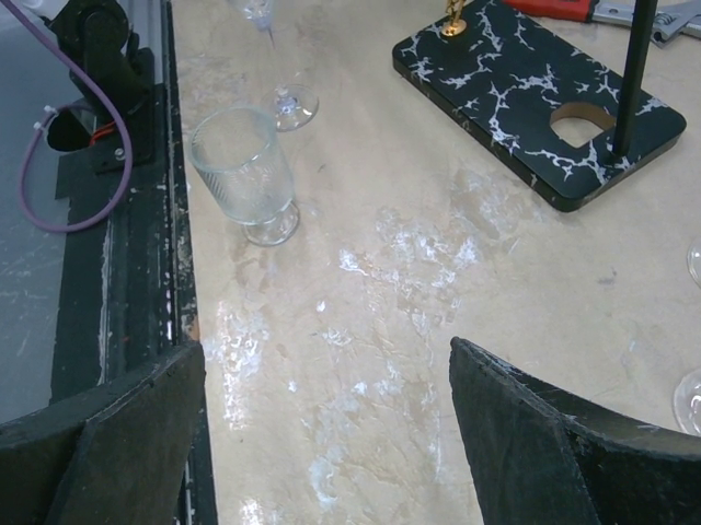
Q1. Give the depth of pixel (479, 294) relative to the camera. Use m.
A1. 0.388

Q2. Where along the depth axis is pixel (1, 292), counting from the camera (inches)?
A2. 17.9

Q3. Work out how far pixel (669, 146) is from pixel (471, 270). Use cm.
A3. 21.0

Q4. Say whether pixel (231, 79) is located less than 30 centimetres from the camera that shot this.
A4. no

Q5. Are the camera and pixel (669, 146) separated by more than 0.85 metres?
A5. no

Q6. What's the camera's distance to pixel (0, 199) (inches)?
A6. 20.4

